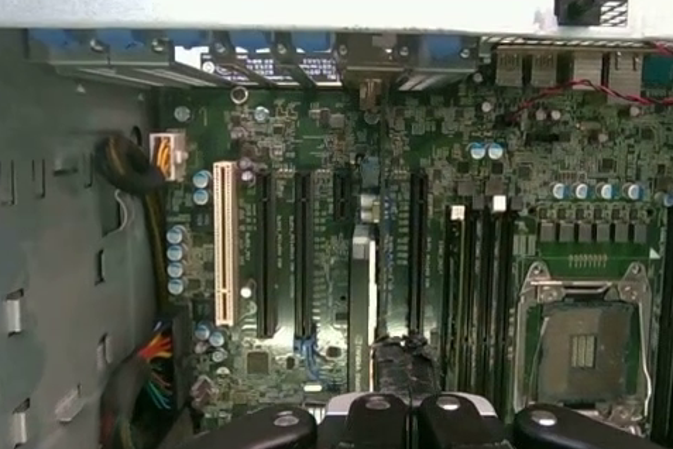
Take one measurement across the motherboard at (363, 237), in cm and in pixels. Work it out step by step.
Physical size ~ 27.3 cm
Endpoints: (166, 235), (667, 241)
Size in pixels = sqrt((667 - 166)**2 + (241 - 235)**2) = 501 px
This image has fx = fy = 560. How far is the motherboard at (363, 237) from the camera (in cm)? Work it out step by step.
Depth = focal length * physical size / size in pixels = 560 * 27.3 / 501 = 30.5 cm
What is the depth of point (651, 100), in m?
0.232
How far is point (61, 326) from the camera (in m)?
0.211
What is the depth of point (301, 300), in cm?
30.3
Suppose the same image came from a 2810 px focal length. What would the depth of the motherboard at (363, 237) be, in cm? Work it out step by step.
Depth = focal length * physical size / size in pixels = 2810 * 27.3 / 501 = 153.1 cm
